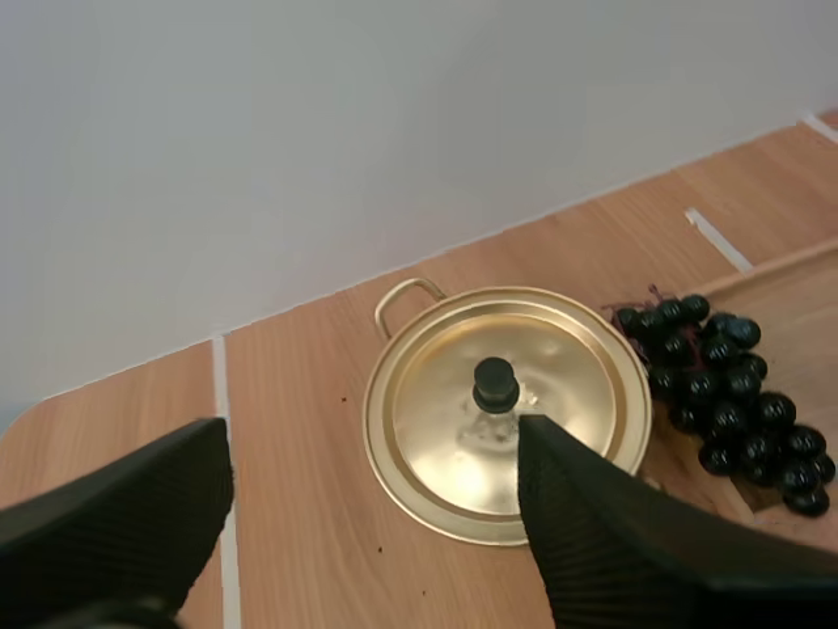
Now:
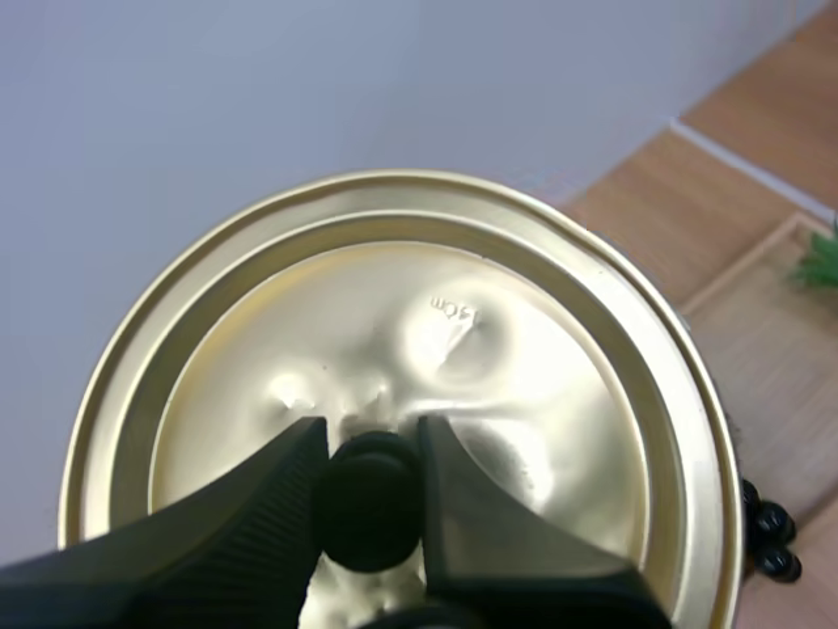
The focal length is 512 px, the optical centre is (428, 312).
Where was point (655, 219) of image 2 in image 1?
[759, 175]
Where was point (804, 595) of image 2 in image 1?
[815, 537]
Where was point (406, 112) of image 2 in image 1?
out of view
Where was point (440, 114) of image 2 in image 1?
out of view
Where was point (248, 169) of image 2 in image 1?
out of view
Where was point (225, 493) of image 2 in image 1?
on the gripper
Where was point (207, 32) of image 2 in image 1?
out of view
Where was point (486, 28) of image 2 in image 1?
out of view
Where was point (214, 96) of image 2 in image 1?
out of view
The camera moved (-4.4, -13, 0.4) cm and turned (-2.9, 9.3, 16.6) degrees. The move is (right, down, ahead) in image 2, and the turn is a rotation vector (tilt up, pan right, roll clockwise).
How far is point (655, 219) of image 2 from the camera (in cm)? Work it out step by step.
In image 1: (759, 175)
Lens distortion: small
Without the rotation = (759, 175) rotated by (2.9, -9.3, -16.6) degrees = (606, 86)
Shift in y = 86 - 219 = -133 px
Pixels from centre = 86 - 312 = -226 px
Depth = (focal length × move down - pixels from centre × move ahead) / shift = (512 × (-13) - (-226) × 0.4) / (-133) = (-6656 - (-90.4)) / (-133) = -6565.6 / (-133) = 49.4 cm
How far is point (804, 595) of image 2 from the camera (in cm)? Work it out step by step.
In image 1: (815, 537)
Lens distortion: small
Without the rotation = (815, 537) rotated by (2.9, -9.3, -16.6) degrees = (731, 392)
Shift in y = 392 - 595 = -203 px
Pixels from centre = 392 - 312 = 80 px
Depth = (focal length × move down - pixels from centre × move ahead) / shift = (512 × (-13) - 80 × 0.4) / (-203) = (-6656 - 32) / (-203) = -6688 / (-203) = 32.9 cm
